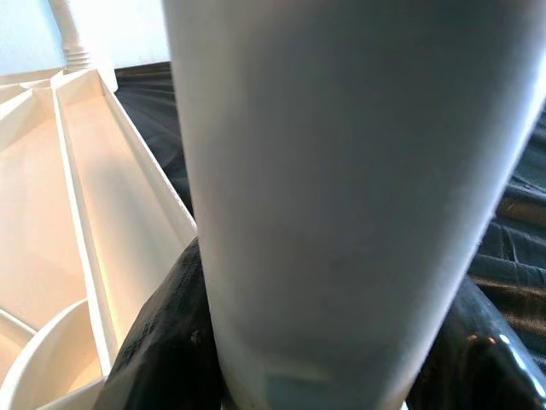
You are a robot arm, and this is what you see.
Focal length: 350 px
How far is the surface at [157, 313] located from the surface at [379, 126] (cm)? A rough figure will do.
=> 5 cm
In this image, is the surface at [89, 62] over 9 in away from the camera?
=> Yes
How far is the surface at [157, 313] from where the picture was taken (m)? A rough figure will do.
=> 0.06 m
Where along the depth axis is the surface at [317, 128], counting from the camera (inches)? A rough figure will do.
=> 2 in
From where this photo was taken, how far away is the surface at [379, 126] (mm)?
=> 44 mm
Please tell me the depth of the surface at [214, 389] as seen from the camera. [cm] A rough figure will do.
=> 6 cm
